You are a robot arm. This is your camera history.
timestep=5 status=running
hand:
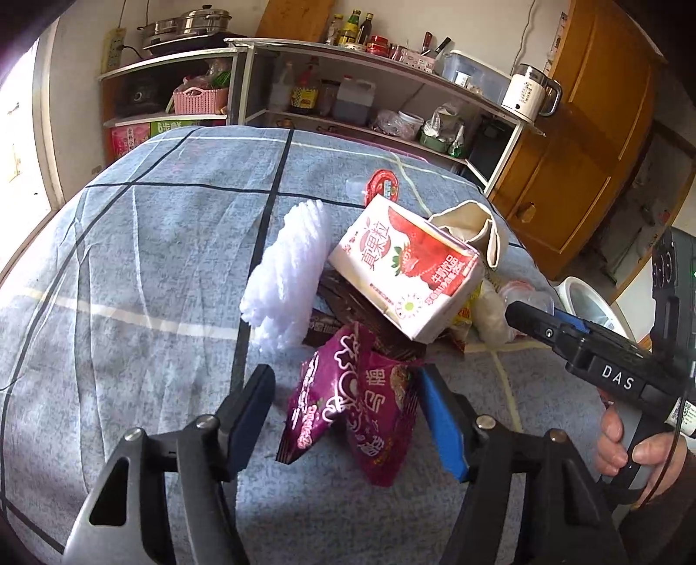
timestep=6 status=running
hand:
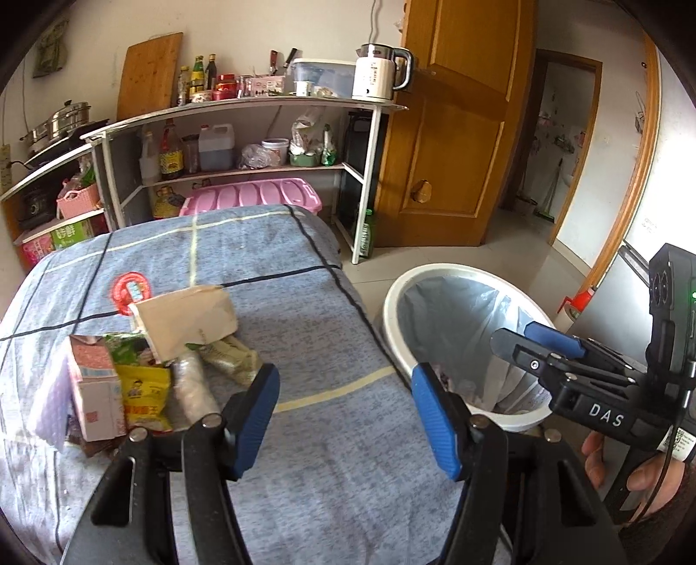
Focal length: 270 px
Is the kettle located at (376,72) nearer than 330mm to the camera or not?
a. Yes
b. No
b
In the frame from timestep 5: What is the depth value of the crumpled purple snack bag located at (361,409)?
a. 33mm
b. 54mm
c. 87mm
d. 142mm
c
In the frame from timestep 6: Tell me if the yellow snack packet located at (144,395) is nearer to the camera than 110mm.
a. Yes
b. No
b
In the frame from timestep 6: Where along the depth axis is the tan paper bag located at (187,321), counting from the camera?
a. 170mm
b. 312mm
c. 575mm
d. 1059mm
a
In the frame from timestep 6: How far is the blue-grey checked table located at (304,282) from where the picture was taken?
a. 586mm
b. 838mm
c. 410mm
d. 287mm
d
